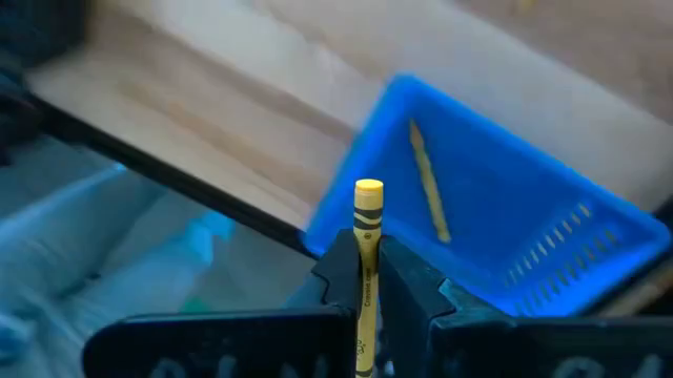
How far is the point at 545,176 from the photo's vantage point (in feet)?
0.694

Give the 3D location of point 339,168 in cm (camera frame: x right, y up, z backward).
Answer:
(-0.3, 1.5, -23.9)

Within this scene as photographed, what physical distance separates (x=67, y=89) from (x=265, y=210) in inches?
6.69

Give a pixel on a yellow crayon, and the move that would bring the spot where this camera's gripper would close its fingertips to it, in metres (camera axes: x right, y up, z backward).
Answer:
(367, 227), offset (-0.004, 0.008, 0.012)

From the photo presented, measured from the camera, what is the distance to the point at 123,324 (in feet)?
0.118

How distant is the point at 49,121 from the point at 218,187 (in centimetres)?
13.8

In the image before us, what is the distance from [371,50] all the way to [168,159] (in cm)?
17.4

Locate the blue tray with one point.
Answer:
(547, 219)

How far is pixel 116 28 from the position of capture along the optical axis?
0.221m

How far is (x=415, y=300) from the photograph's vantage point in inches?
2.59

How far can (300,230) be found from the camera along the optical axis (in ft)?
0.892

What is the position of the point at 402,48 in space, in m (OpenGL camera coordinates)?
(0.034, 0.082, -0.196)

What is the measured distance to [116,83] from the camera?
23.9 cm

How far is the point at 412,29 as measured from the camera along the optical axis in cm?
19.1

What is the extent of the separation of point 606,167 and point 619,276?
67 mm

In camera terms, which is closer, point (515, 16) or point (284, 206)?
point (515, 16)

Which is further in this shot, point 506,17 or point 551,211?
point 551,211

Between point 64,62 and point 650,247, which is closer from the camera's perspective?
point 650,247

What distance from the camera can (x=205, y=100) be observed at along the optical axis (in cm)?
23.3
